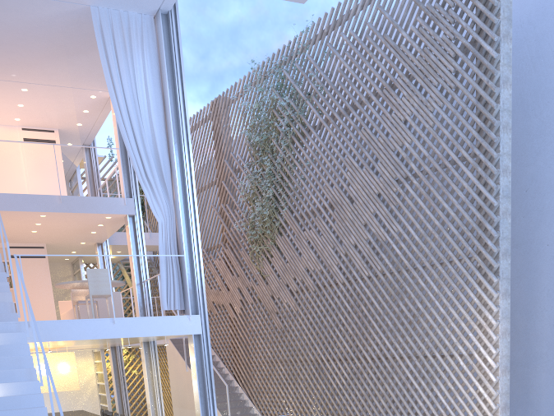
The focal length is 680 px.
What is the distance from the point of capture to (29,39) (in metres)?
7.00

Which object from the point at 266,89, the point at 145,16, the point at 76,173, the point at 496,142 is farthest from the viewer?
the point at 76,173

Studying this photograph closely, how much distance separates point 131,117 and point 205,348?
6.25 feet

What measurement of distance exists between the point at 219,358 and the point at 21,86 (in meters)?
3.85

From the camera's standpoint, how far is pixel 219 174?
32.3 feet

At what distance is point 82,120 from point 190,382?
3.24 metres

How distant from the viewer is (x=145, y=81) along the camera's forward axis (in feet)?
21.6

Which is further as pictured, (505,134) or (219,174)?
(219,174)

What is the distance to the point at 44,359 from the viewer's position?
15.2 ft

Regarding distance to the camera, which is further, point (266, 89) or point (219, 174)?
point (219, 174)

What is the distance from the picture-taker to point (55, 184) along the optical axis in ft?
29.9

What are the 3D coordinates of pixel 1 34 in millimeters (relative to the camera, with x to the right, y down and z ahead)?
(-2272, -1277, 6891)

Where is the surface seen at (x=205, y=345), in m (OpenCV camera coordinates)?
(-0.66, 1.14, 6.17)

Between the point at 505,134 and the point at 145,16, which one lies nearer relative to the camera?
the point at 505,134

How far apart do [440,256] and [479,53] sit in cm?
145

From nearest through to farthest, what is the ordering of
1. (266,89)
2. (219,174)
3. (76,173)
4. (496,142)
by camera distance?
(496,142) < (266,89) < (219,174) < (76,173)

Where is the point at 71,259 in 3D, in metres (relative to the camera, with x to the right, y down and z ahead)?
(-3.09, 0.76, 11.03)

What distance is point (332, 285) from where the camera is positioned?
7538 mm

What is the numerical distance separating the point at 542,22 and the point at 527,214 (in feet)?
4.93

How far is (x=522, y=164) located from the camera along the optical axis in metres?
6.85

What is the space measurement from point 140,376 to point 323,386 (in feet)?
19.3

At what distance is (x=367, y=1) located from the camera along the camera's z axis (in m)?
7.34

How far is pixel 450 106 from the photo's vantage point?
6.19 meters
